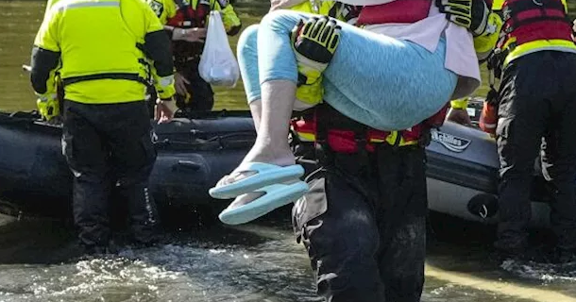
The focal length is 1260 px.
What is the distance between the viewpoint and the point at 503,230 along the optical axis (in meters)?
7.49

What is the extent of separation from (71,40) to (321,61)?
3.89 m

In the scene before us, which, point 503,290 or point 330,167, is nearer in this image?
point 330,167

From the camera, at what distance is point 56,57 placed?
7.47m

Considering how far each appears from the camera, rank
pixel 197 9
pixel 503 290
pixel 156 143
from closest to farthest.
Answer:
1. pixel 503 290
2. pixel 156 143
3. pixel 197 9

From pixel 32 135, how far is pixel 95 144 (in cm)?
71

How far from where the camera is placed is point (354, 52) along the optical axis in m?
3.81

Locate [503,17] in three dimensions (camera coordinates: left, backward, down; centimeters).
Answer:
(-126, -743, -78)

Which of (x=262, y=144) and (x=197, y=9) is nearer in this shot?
(x=262, y=144)

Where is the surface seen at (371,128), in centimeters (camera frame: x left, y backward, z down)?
(-27, -402, -7)

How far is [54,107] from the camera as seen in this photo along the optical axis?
7948 millimetres

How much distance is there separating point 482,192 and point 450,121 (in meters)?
0.57

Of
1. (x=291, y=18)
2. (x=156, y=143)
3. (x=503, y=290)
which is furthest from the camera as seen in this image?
(x=156, y=143)

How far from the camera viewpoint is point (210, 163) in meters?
8.19

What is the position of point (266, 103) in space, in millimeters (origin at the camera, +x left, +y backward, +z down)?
(65, -3828, -145)

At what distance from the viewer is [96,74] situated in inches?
290

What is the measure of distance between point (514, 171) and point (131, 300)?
2.45m

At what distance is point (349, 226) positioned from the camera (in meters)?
3.98

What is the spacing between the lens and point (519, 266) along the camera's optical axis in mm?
7344

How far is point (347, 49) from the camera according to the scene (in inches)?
150

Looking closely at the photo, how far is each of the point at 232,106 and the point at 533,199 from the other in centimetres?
627

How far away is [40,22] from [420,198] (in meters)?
26.2

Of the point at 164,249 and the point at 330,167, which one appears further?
the point at 164,249
